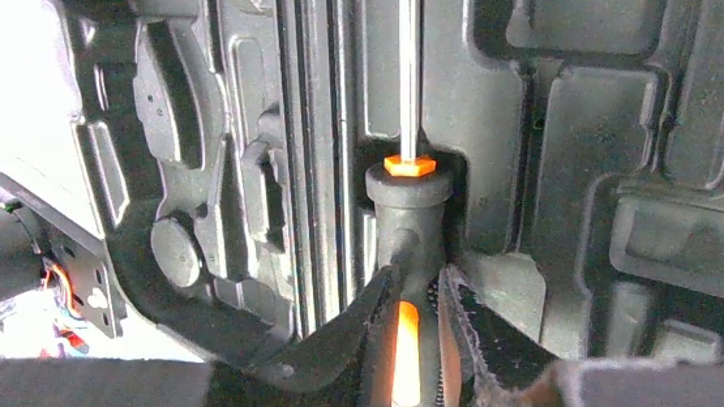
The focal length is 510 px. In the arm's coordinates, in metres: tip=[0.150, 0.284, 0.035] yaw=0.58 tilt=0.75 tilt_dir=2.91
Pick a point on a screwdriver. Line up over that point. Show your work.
Screwdriver: at (407, 187)
Spot straight below the gripper: (419, 277)
Offset right in the image ≈ -0.001 m
Offset up in the image ≈ 0.028 m
Image right, in the arm's axes = (cos(yaw), sin(yaw)) = (cos(0.58), sin(0.58)) = (0.836, 0.548)
Image up, in the arm's axes = (-sin(yaw), cos(yaw)) = (-0.548, 0.836)
Move = offset right × image right + offset up × image up = -0.001 × (0.836, 0.548) + 0.028 × (-0.548, 0.836) = (-0.016, 0.023) m
Target = tip + move = (0.150, 0.284) + (-0.016, 0.023) = (0.134, 0.307) m
Length of the move = √((-0.016)² + 0.023²) = 0.028 m
Already lined up (within 0.02 m)? 0.028 ≥ 0.02, so no
